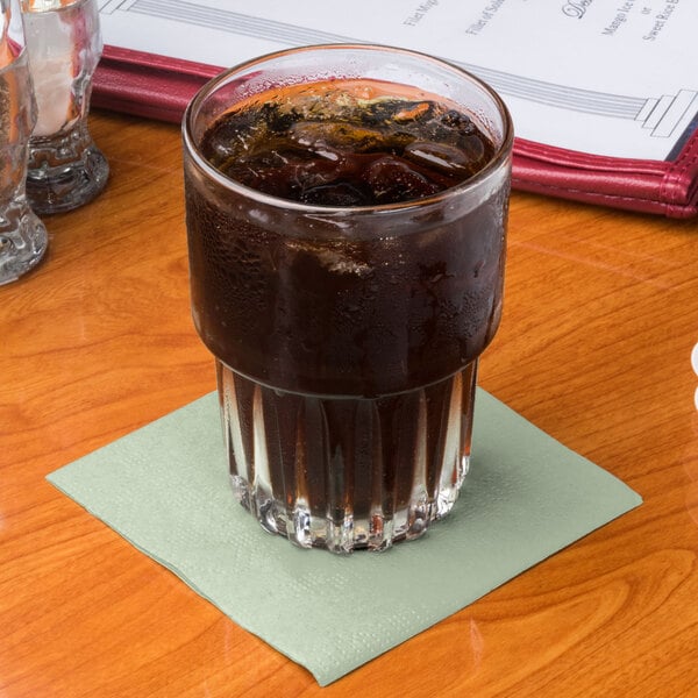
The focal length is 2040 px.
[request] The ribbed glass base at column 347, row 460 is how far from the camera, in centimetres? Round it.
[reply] Depth: 58 centimetres.
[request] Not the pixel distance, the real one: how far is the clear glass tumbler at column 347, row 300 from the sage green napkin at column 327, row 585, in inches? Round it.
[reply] They're about 4 inches apart.
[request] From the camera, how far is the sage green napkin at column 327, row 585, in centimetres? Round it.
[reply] I'd say 57 centimetres.
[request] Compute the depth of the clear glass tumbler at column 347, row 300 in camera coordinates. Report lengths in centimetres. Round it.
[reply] Estimated at 53 centimetres.
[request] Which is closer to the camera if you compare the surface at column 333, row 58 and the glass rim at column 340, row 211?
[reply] It looks like the glass rim at column 340, row 211 is nearer.
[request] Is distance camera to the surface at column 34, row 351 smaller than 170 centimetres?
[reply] Yep.
